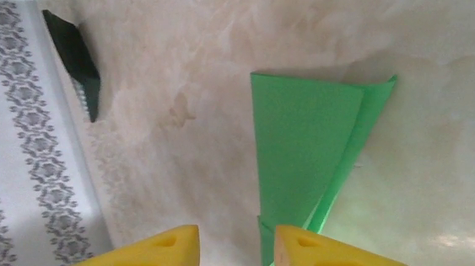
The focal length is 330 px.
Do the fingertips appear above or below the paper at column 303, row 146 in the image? below
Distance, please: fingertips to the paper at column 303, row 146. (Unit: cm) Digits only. 9
